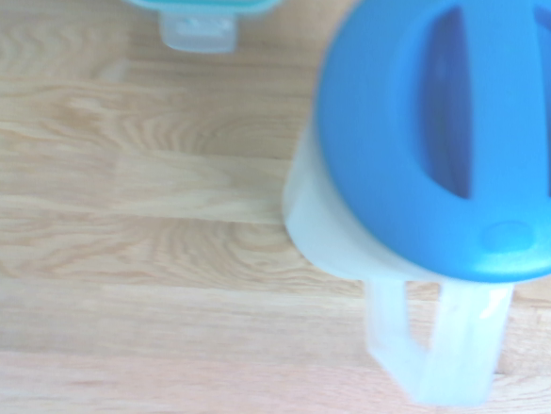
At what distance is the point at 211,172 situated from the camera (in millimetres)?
440

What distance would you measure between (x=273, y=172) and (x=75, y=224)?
0.15 metres

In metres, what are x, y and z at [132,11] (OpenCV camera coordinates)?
(-0.113, -0.154, 0.453)

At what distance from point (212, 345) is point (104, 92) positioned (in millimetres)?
209

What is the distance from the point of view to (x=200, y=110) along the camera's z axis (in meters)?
0.45

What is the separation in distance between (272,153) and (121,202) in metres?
0.12

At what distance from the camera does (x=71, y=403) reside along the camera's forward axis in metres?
0.41

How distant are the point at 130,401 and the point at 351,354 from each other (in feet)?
0.54

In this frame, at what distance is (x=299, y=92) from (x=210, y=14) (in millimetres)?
94

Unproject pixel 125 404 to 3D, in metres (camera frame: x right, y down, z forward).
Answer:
(-0.107, 0.140, 0.415)

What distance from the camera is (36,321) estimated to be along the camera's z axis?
1.369 feet

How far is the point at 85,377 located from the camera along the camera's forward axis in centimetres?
41.5

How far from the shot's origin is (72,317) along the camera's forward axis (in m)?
0.42

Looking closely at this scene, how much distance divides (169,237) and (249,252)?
0.201ft

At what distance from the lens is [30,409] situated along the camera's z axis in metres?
0.41

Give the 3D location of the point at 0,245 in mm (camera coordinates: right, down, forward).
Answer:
(-199, 28, 422)

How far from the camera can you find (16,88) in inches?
17.25

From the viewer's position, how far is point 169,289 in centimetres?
42.6
